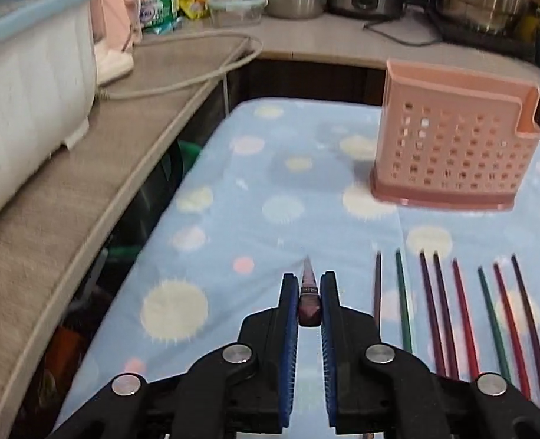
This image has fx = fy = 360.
dark red chopstick pixel: <309, 301>
wooden counter pixel: <42, 219>
